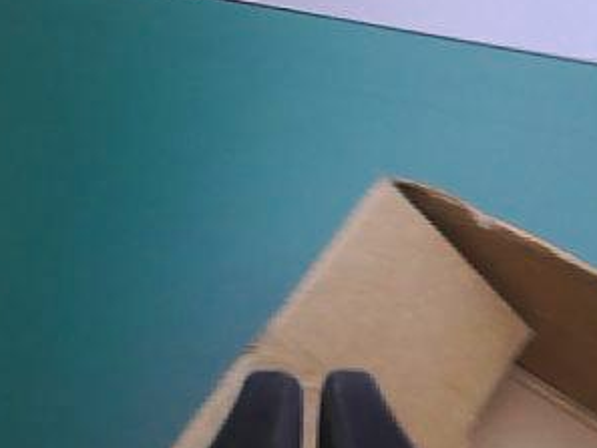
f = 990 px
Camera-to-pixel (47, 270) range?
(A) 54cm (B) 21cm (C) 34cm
A
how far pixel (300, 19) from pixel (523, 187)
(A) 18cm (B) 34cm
A
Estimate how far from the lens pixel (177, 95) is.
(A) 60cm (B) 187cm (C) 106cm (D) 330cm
A
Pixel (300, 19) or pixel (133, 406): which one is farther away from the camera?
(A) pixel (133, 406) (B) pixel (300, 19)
B
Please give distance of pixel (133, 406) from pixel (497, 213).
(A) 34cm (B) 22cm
B
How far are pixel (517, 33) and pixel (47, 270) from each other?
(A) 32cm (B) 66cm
A
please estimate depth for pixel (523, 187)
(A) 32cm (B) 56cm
B
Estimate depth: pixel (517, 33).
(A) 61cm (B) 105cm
A
